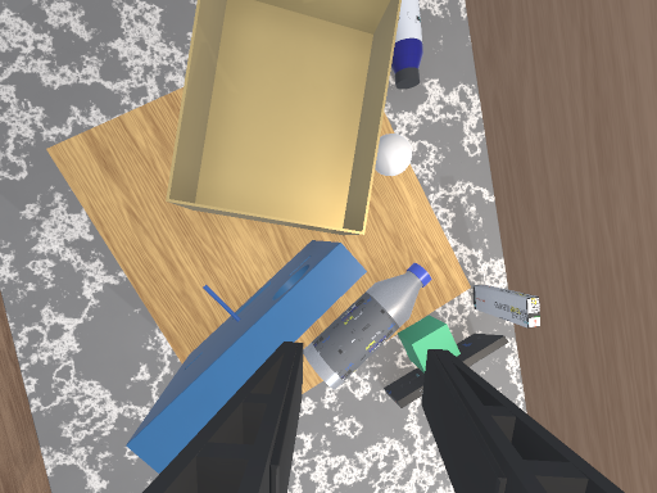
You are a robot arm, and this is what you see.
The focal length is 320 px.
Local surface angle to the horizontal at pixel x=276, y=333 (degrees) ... 0 degrees
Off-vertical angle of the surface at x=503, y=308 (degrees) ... 0 degrees
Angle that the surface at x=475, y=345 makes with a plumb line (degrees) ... 16 degrees
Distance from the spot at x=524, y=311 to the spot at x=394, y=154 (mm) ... 231 millimeters
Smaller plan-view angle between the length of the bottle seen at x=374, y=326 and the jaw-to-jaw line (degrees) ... 44 degrees
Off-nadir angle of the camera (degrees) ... 10 degrees
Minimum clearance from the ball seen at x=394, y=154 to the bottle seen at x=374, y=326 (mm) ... 113 millimeters
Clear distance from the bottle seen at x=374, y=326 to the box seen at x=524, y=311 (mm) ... 82 millimeters
